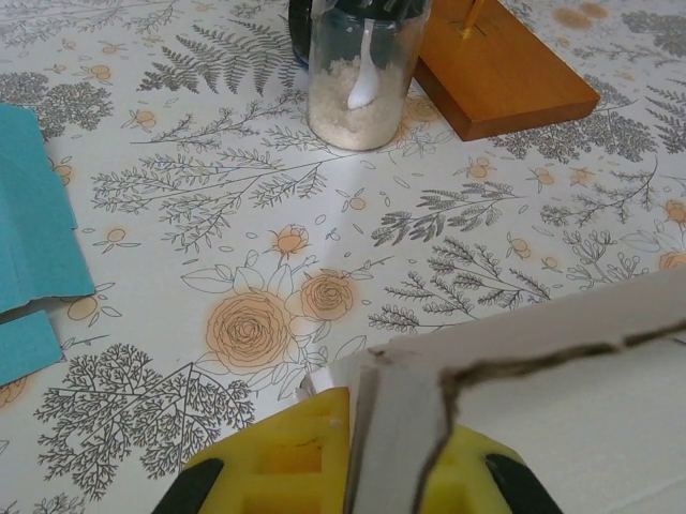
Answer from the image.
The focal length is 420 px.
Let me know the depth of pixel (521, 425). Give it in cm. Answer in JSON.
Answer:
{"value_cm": 16.9}
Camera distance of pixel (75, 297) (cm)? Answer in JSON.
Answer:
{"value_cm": 19.1}
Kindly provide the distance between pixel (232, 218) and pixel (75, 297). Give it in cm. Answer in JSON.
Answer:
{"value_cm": 8.4}
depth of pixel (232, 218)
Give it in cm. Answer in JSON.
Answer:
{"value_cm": 23.2}
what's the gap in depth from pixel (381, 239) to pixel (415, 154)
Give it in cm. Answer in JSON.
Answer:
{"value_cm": 4.2}
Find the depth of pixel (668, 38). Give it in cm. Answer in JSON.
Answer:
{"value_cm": 42.3}
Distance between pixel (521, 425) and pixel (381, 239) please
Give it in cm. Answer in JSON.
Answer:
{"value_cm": 11.6}
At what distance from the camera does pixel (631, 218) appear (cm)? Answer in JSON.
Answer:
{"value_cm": 27.2}
